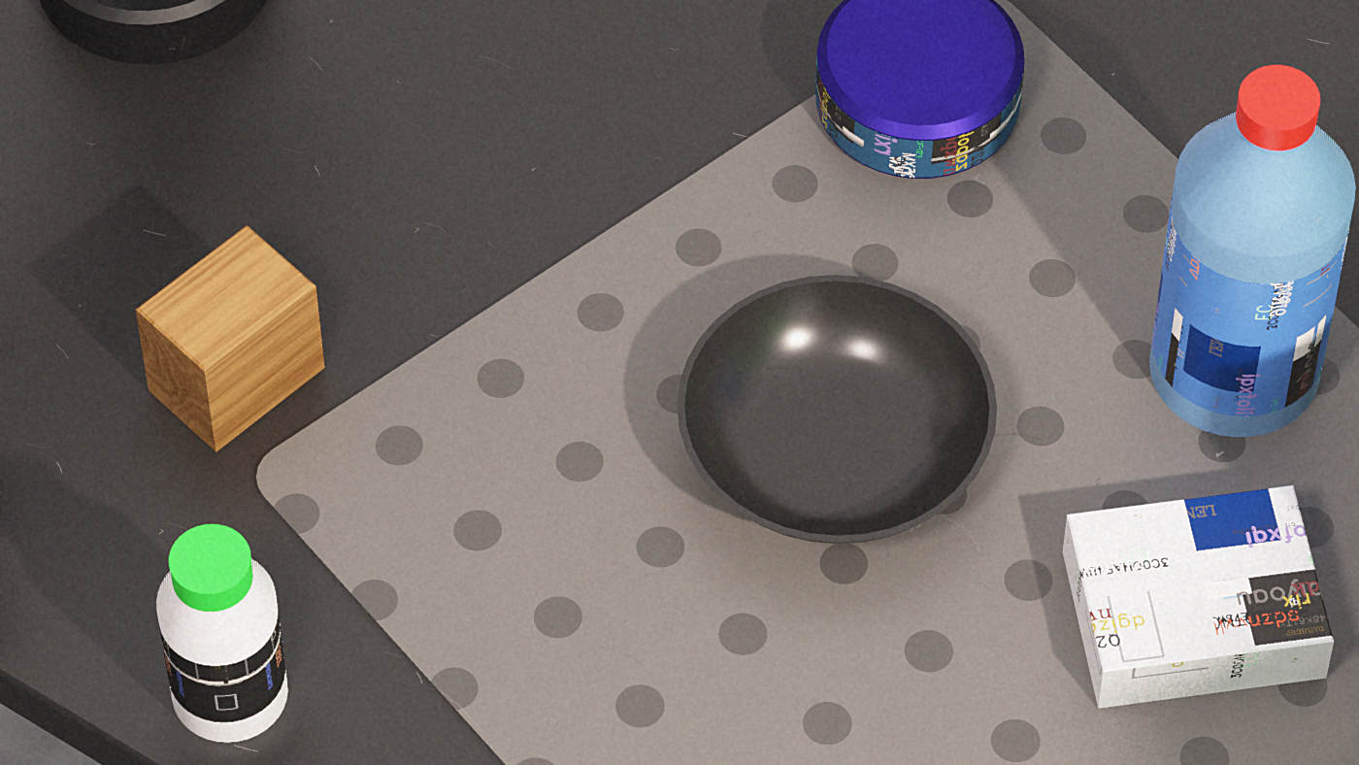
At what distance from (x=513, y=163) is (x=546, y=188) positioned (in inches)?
0.74

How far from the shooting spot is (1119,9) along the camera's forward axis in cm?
209.3

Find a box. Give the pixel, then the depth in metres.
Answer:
(1197,596), 1.897 metres

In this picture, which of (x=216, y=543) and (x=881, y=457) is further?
(x=881, y=457)

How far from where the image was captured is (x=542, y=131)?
6.752 ft

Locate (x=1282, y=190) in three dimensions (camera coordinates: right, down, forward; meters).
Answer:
(0.225, -0.071, 1.857)

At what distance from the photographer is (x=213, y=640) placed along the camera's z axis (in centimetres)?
183.9

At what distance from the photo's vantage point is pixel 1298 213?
1.86 metres

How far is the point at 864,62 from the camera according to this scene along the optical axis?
203.1 centimetres

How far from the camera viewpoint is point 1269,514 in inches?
75.49

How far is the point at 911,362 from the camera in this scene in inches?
77.87

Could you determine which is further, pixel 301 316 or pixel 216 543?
pixel 301 316

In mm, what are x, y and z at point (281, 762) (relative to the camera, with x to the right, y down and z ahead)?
(-151, 144, 1893)

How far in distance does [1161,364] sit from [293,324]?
0.34 m

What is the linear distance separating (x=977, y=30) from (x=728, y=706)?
31.8 cm

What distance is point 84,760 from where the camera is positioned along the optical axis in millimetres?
2969

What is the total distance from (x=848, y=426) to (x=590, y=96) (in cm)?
19.7

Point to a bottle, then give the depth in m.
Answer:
(1252, 261), 1.872 m
